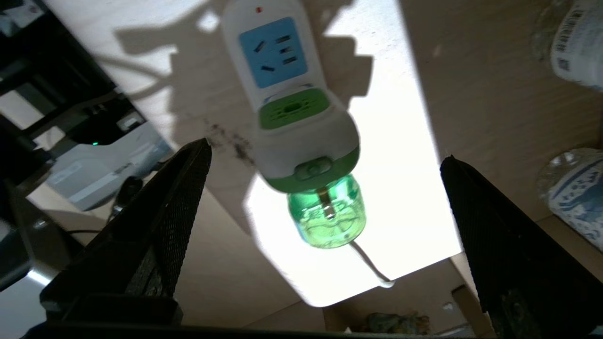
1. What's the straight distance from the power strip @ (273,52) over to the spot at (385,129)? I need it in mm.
120 millimetres
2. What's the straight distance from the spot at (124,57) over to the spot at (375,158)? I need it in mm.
211 millimetres
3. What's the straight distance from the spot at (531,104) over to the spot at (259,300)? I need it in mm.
1598 millimetres
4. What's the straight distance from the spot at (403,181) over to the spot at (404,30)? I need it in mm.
136 millimetres
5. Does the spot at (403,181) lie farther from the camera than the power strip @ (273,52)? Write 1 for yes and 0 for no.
1
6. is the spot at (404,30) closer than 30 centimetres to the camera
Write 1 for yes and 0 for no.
1
